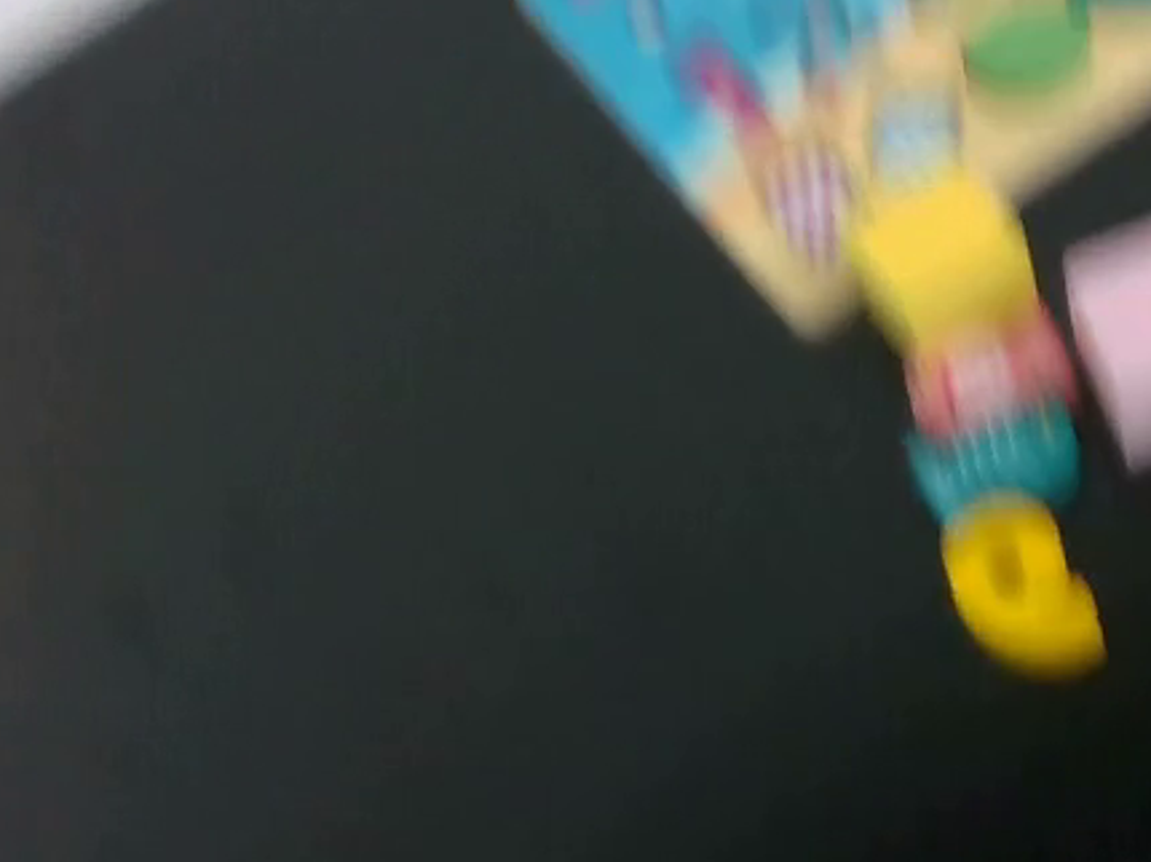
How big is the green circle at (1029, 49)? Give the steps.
Physical span ≈ 3.1 cm
Endpoints: (964, 49), (1088, 49)
Apparent span = 1088 − 964 = 124 px
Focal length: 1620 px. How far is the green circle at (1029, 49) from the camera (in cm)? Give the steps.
Depth = focal length × physical span / apparent span = 1620 × 3.1 / 124 = 40.5 cm
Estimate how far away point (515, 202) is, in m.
0.435
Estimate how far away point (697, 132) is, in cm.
42.6
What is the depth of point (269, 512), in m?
0.416
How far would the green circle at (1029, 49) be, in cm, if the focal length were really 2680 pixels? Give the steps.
Depth = focal length × physical span / apparent span = 2680 × 3.1 / 124 = 67.0 cm
